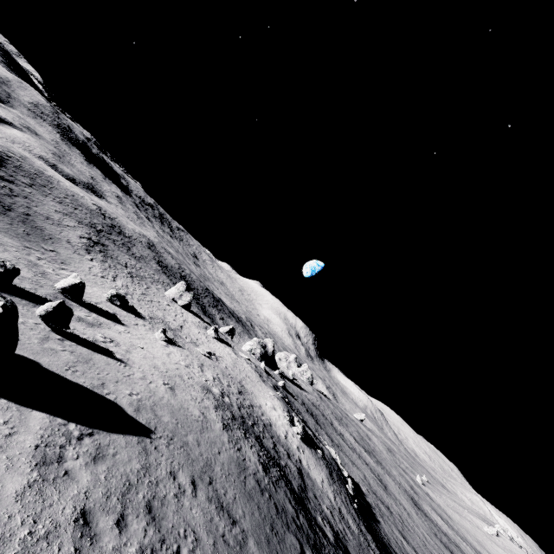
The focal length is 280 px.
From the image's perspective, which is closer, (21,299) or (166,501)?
(166,501)

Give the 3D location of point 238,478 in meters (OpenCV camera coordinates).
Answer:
(-1.98, 10.33, 14.21)

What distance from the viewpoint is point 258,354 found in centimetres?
7250

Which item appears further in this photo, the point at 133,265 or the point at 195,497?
the point at 133,265

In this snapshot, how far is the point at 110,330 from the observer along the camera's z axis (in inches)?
909

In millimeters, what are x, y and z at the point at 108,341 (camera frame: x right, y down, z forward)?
(-11890, 4554, 19562)

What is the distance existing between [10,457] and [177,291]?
5668cm

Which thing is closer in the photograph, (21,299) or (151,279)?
(21,299)

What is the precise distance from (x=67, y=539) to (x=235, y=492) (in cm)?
813

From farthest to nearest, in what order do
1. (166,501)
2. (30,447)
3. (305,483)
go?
(305,483) > (166,501) > (30,447)

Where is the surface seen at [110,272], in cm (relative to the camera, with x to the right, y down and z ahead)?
(-2863, -82, 4759)

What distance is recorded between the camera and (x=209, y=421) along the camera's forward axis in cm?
1784

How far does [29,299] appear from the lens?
60.5 ft

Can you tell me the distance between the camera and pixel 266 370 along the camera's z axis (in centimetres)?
6031

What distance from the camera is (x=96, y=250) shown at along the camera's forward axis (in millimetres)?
51250

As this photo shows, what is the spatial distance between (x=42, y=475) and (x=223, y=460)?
9.29 m

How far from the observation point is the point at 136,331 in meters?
28.6

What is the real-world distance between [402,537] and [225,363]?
116ft

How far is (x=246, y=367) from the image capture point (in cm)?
4653

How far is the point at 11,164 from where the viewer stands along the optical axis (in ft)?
164

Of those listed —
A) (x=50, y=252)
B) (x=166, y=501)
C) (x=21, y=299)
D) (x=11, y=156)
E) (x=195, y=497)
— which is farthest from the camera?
(x=11, y=156)

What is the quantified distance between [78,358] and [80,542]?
30.6ft

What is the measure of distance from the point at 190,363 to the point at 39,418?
2034 cm
